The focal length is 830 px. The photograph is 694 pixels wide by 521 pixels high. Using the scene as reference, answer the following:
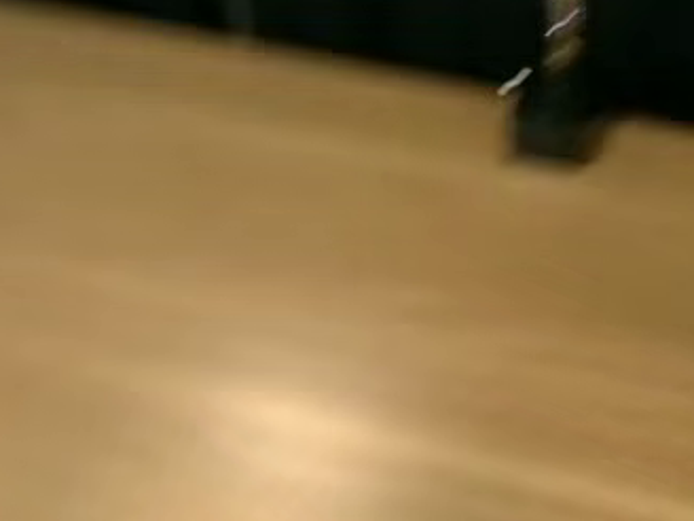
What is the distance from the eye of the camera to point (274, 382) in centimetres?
44.7

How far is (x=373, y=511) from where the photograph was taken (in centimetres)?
39.5

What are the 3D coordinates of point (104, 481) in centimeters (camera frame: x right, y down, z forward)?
(-12.5, 11.5, 43.3)

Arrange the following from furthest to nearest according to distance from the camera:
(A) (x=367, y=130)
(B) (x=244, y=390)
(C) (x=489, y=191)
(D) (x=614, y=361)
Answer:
(A) (x=367, y=130), (C) (x=489, y=191), (B) (x=244, y=390), (D) (x=614, y=361)

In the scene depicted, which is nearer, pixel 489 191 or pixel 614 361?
pixel 614 361

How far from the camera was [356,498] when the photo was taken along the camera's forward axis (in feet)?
1.315

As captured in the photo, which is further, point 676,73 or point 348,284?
point 676,73

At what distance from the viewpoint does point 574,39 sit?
47.8 cm

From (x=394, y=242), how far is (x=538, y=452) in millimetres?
153

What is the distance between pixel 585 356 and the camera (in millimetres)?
420

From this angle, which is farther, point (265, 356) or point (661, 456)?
point (265, 356)

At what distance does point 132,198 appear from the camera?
54.1cm

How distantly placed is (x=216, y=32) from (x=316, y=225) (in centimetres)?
21.0

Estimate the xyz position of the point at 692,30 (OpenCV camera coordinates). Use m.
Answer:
(0.225, -0.150, 0.529)

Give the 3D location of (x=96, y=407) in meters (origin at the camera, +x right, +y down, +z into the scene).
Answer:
(-0.135, 0.081, 0.460)

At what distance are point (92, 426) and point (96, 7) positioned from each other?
1.211 feet

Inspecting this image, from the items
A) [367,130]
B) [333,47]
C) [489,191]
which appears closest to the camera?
[489,191]

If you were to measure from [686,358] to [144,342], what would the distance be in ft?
0.975

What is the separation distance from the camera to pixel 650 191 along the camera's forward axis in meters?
0.472

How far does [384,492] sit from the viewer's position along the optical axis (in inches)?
15.73

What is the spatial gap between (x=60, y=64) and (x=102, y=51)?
1.20 inches

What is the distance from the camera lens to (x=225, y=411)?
17.42 inches

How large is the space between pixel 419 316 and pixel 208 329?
0.119 metres
